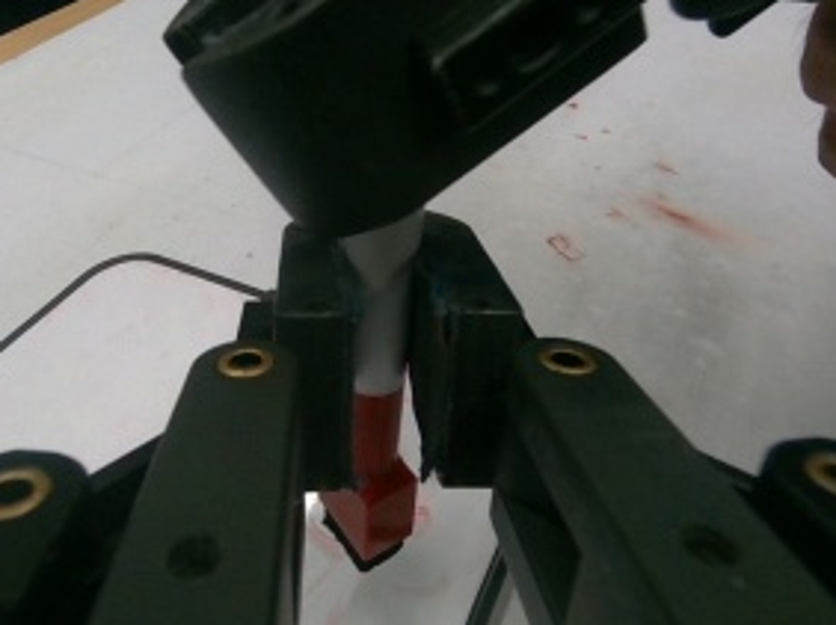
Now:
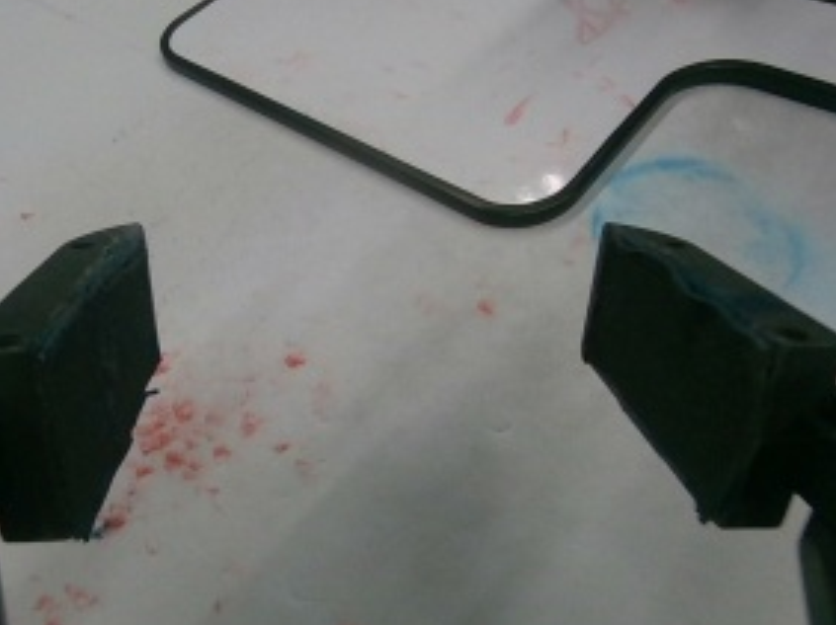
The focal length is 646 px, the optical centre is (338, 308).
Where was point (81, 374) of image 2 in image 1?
on the gripper
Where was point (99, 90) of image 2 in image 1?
out of view
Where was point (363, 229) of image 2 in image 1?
out of view
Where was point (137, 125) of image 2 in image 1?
out of view
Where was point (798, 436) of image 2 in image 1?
on the gripper
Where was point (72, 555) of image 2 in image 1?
out of view
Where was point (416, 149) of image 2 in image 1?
out of view
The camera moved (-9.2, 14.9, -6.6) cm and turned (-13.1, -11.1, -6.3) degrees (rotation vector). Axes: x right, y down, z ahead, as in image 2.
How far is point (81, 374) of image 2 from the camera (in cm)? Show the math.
Match in image 1: it moves with the camera, so can't triangulate
Estimated depth ≈ 8.5 cm
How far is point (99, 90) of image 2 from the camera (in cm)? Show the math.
Match in image 1: out of view, so can't triangulate
Estimated depth ≈ 22.4 cm
